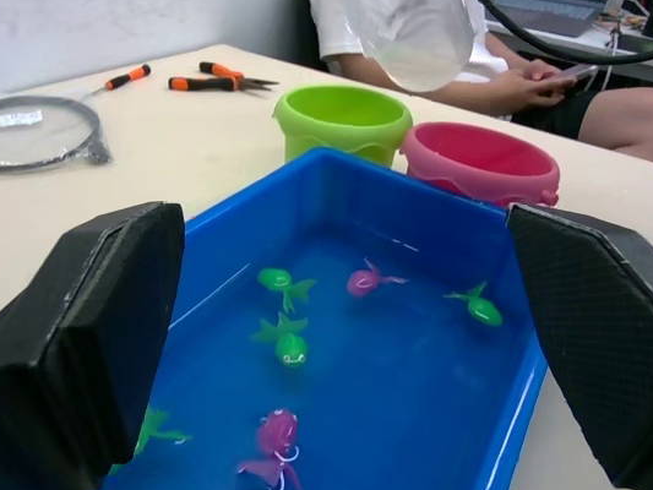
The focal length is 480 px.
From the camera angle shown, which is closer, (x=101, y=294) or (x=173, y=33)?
(x=101, y=294)

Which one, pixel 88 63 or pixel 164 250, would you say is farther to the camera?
pixel 88 63

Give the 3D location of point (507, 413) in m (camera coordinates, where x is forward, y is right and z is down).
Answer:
(0.195, 0.072, 0.067)

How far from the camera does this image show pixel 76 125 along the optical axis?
511mm

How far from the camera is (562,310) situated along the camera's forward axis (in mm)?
80

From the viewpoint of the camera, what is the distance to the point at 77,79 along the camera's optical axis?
644 mm

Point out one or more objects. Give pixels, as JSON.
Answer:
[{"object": "white shirt", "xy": [483, 60]}]

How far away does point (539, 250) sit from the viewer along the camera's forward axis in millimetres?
87

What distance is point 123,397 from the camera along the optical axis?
65mm

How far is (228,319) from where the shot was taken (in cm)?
28.8

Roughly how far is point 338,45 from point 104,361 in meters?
0.881

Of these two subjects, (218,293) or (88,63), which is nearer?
(218,293)

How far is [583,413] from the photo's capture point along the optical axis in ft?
0.249

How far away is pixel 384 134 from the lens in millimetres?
364

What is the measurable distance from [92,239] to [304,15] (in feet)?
3.403

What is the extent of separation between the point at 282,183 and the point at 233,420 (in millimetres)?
148

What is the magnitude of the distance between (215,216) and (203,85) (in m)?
0.463

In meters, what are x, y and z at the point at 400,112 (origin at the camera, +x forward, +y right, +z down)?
(0.409, 0.062, -0.113)
